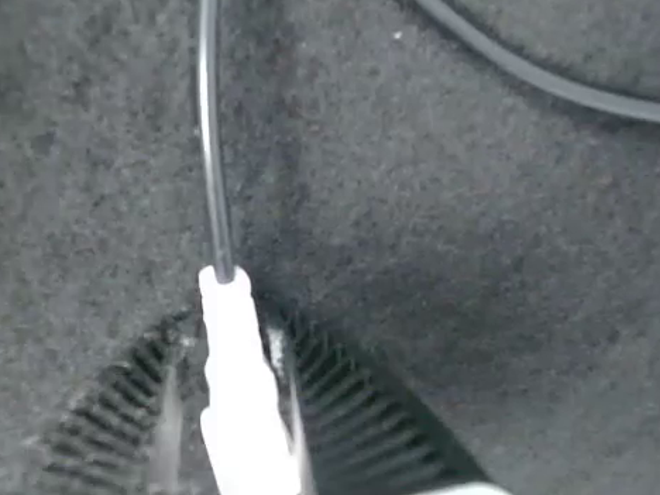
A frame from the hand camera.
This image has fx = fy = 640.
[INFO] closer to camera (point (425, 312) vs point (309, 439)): Point (309, 439)
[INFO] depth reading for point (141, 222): 11.1 centimeters
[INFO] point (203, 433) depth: 11.9 centimeters
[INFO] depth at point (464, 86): 10.5 centimeters
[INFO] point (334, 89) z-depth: 10.4 centimeters
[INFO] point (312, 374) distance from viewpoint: 10.8 centimeters
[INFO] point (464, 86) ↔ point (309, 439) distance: 6.0 centimeters
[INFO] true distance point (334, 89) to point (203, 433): 6.7 centimeters
